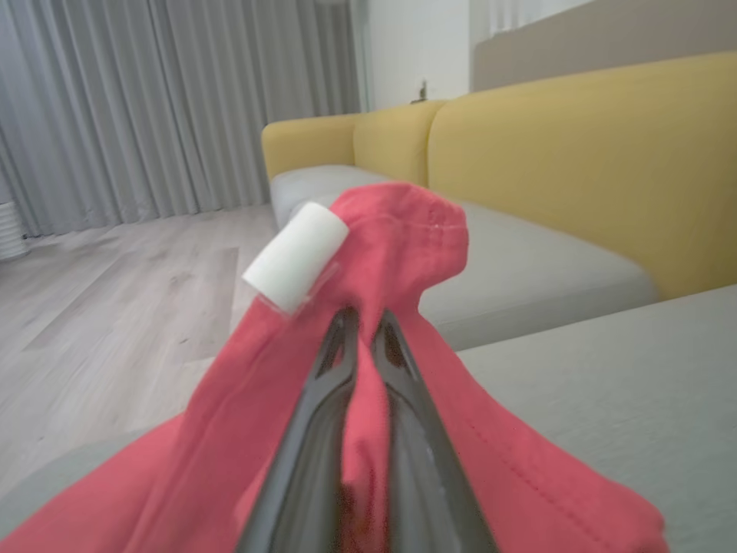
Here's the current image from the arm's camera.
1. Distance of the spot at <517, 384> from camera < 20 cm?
No.
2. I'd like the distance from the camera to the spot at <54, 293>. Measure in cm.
Approximately 175.1 cm.
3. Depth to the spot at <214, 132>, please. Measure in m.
Approximately 3.183 m.
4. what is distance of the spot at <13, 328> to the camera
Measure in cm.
Approximately 142.2 cm.
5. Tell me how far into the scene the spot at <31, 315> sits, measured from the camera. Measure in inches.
Approximately 60.3 in.
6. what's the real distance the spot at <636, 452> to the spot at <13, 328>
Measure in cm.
Approximately 198.5 cm.
